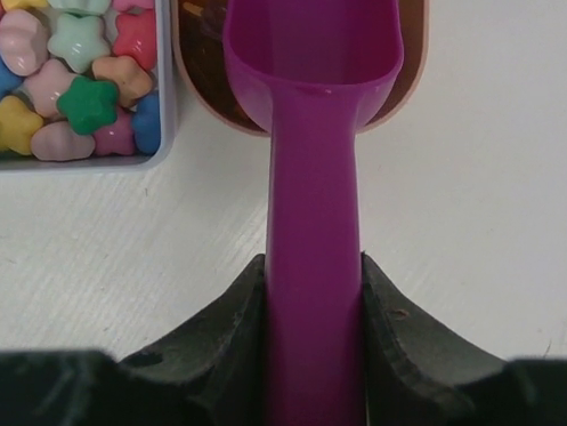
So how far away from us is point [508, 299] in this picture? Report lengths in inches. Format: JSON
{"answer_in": 11.5}

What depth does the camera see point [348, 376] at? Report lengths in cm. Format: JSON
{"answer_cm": 10.5}

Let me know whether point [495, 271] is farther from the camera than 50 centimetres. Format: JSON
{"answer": false}

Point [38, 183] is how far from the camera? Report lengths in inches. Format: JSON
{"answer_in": 9.1}

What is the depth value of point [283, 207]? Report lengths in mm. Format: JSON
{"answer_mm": 114}

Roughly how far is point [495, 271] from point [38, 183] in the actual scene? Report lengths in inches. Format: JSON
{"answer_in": 9.8}

